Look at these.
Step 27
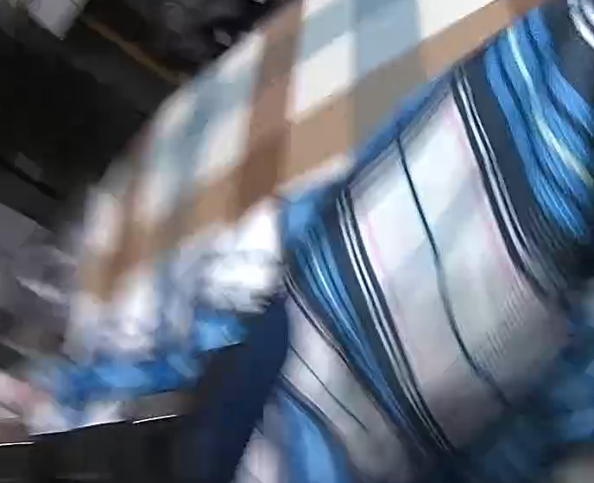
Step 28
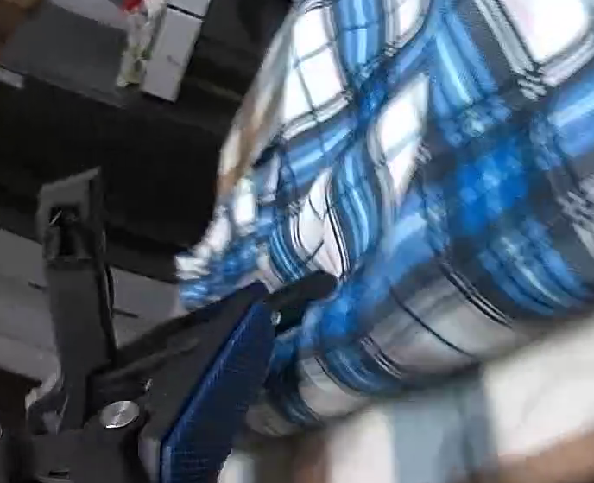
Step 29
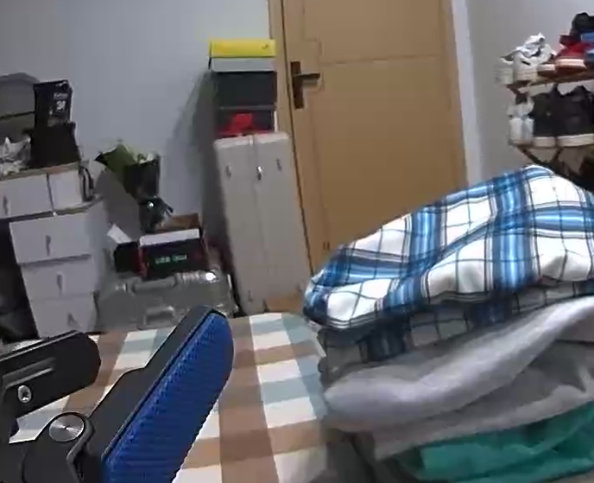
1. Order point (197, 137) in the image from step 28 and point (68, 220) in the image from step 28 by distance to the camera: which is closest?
Point (68, 220) in the image from step 28.
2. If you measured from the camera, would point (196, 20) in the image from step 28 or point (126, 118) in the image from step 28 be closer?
Point (196, 20) in the image from step 28.
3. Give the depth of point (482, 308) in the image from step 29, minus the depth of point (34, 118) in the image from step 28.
-1594 millimetres.
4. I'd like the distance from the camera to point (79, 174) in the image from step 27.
2232 millimetres.
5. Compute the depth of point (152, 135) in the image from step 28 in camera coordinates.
2028 millimetres.
